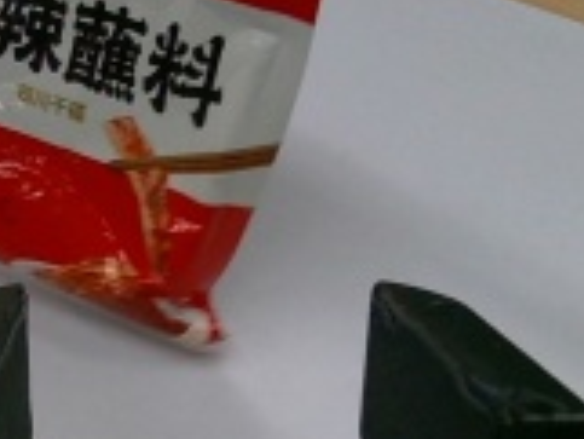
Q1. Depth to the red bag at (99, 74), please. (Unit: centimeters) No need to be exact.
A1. approximately 24 cm

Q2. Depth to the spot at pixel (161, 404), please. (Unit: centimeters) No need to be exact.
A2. approximately 25 cm

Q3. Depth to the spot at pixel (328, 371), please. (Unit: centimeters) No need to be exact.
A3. approximately 27 cm

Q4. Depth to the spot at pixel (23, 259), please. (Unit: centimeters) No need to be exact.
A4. approximately 27 cm

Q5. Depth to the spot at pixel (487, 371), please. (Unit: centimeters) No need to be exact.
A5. approximately 8 cm

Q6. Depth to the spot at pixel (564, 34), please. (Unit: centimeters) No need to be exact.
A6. approximately 45 cm

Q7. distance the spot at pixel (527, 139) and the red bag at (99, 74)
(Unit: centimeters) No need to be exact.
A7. approximately 21 cm

